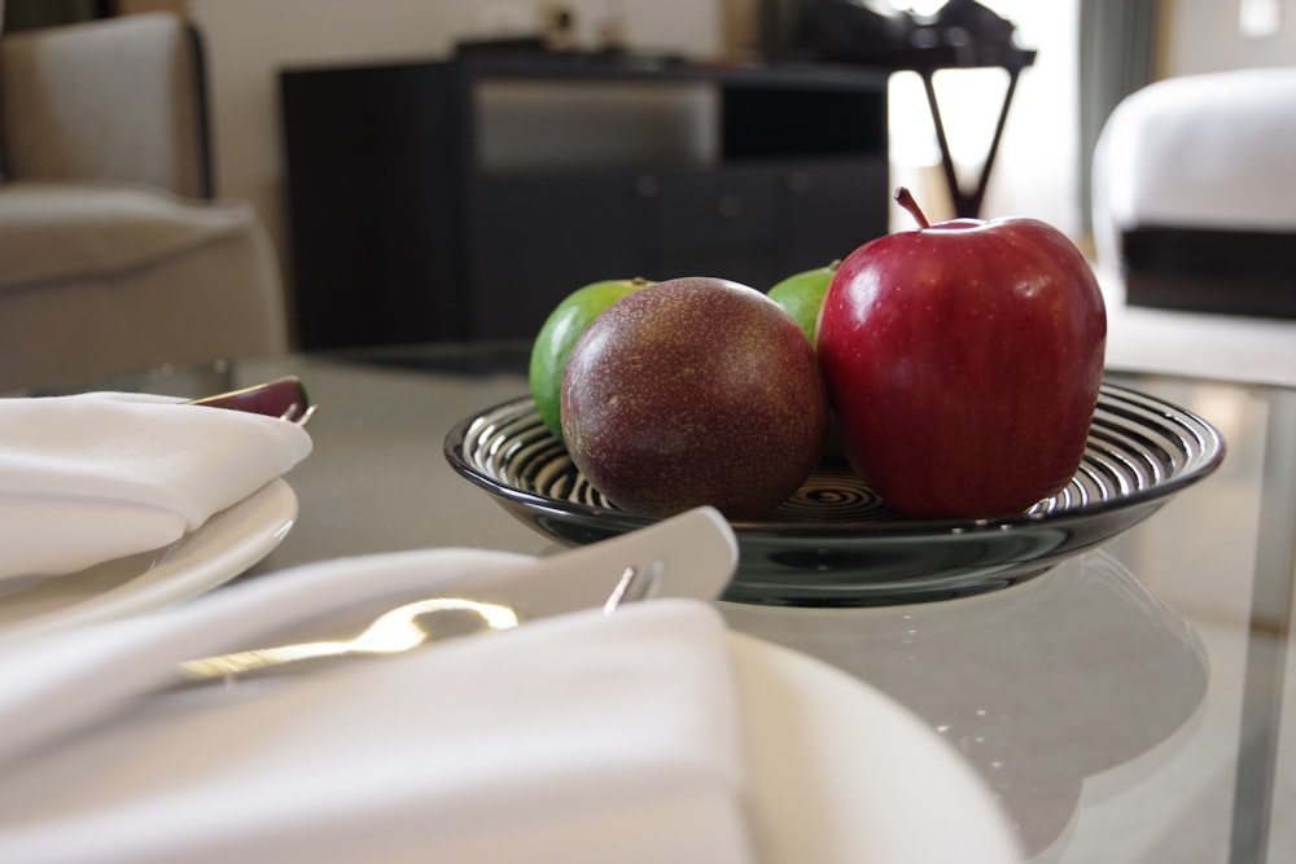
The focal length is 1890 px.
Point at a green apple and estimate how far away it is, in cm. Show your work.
Pixel: (565, 338)
Edge pixels: (535, 408), (603, 280)
Apparent size = √((603 − 535)² + (408 − 280)²) = 145 px
Actual size ≈ 4.8 cm
Depth = focal length × actual size ÷ apparent size = 1890 × 4.8 ÷ 145 = 62.6 cm
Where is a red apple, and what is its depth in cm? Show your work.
Pixel: (963, 363)
Edge pixels: (955, 516), (971, 220)
Apparent size = √((971 − 955)² + (516 − 220)²) = 296 px
Actual size ≈ 8.6 cm
Depth = focal length × actual size ÷ apparent size = 1890 × 8.6 ÷ 296 = 54.9 cm
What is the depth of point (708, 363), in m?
0.539
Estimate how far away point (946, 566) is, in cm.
48.9
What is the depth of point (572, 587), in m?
0.419
